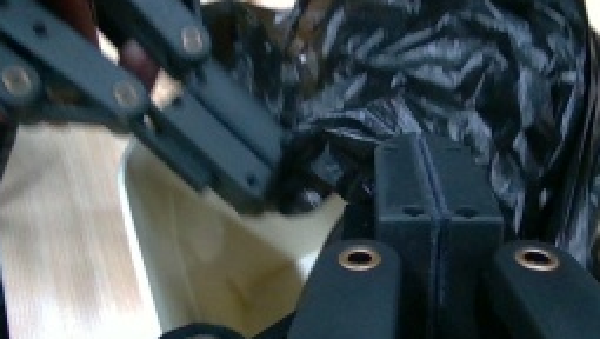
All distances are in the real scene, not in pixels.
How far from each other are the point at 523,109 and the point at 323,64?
0.06 m

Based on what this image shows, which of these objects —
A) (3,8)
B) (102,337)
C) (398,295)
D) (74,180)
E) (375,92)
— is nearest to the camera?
(398,295)

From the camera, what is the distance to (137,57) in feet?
0.52

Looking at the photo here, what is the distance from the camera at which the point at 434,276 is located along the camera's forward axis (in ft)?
0.26

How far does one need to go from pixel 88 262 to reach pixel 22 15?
0.22 metres

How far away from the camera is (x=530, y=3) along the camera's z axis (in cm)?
15.4

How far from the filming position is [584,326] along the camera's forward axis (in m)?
0.06

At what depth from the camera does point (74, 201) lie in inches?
13.59

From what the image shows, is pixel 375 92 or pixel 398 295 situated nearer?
pixel 398 295

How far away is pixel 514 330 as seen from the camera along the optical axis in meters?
0.06

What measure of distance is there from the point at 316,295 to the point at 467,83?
4.15 inches

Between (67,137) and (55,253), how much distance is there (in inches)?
3.56

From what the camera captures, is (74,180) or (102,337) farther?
(74,180)

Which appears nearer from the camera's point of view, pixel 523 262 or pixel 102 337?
pixel 523 262

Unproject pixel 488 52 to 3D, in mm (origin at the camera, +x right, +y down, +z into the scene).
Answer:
(59, -36, 152)

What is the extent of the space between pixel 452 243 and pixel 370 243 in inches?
0.52

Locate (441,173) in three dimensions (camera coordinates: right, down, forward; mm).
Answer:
(26, 1, 92)

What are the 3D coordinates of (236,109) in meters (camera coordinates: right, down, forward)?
(-0.016, -0.016, 0.136)

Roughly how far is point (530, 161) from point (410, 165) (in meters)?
0.05

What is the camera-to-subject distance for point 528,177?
0.13 metres

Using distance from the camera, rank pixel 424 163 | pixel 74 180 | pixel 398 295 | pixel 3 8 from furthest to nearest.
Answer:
pixel 74 180, pixel 3 8, pixel 424 163, pixel 398 295

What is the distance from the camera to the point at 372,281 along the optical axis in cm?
6.8

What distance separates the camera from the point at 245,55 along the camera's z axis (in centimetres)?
16.7
